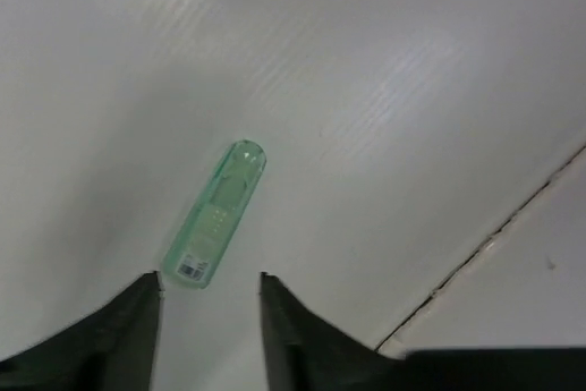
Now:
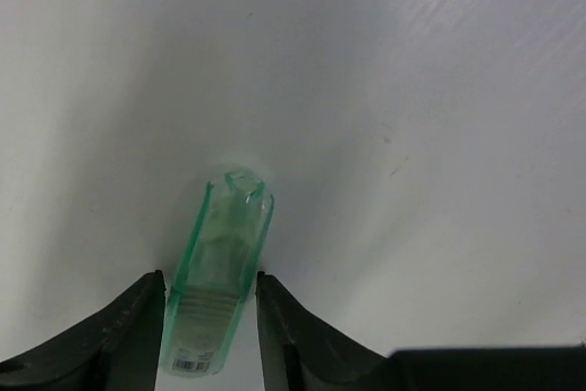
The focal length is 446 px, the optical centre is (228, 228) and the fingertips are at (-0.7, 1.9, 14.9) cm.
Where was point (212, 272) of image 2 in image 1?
[222, 198]
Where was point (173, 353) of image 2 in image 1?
[181, 258]
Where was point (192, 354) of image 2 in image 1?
[194, 260]
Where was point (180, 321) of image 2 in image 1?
[192, 231]
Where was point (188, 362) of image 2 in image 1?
[190, 267]
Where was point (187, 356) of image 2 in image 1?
[190, 262]
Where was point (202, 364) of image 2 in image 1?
[198, 272]
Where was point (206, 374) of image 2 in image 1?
[199, 282]
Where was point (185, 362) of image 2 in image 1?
[188, 267]
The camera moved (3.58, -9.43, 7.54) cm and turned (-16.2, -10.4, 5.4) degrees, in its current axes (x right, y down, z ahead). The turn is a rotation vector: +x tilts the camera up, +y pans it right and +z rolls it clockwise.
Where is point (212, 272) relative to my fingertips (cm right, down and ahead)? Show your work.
In image 1: (222, 198)
Lens distortion: small
With the camera's turn undone = (222, 198) rotated by (16.2, 10.4, -5.4) degrees = (297, 60)
Shift in y = 60 - 272 = -212 px
Pixels from centre = 60 - 228 = -168 px
Depth = (focal length * move down - pixels from centre * move ahead) / shift = (446 * (-9.43) - (-168) * 7.54) / (-212) = (-4205.78 - (-1266.72)) / (-212) = -2939.06 / (-212) = 13.9 cm
Right of the camera = (x - centre x) * depth / focal length = (212 - 228) * 13.9 / 446 = -0.5 cm
Down from the camera = (y - centre y) * depth / focal length = (272 - 228) * 13.9 / 446 = 1.4 cm
Offset = (right, down, depth) - fingertips = (-0.5, 1.4, 13.9) - (-0.7, 1.9, 14.9) = (0.2, -0.5, -1.0) cm
Between the fingers? maybe
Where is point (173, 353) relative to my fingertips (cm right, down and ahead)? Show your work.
In image 1: (181, 258)
Lens distortion: small
With the camera's turn undone = (181, 258) rotated by (16.2, 10.4, -5.4) degrees = (260, 131)
Shift in y = 131 - 353 = -222 px
Pixels from centre = 131 - 228 = -97 px
Depth = (focal length * move down - pixels from centre * move ahead) / shift = (446 * (-9.43) - (-97) * 7.54) / (-222) = (-4205.78 - (-731.38)) / (-222) = -3474.4 / (-222) = 15.7 cm
Right of the camera = (x - centre x) * depth / focal length = (173 - 228) * 15.7 / 446 = -1.9 cm
Down from the camera = (y - centre y) * depth / focal length = (353 - 228) * 15.7 / 446 = 4.4 cm
Offset = (right, down, depth) - fingertips = (-1.9, 4.4, 15.7) - (-0.7, 1.9, 14.9) = (-1.2, 2.5, 0.8) cm
Between the fingers? no
